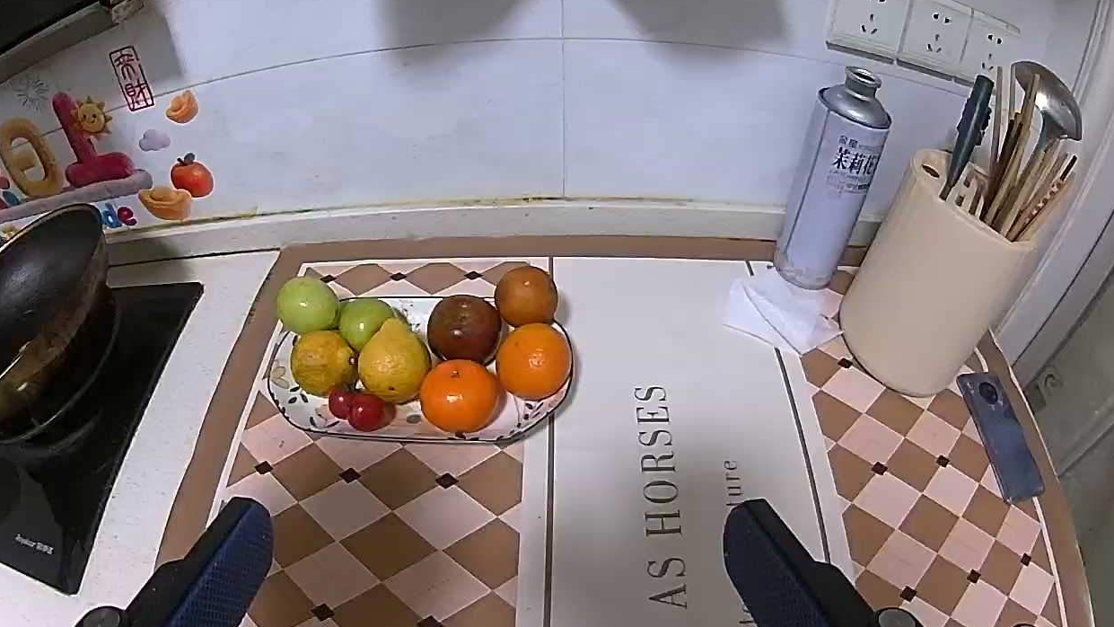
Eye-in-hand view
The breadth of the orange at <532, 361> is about 60 mm.
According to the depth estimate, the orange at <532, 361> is 439 mm from the camera.
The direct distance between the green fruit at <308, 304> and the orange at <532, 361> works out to 210 mm.
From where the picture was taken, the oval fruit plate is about 478 mm away.
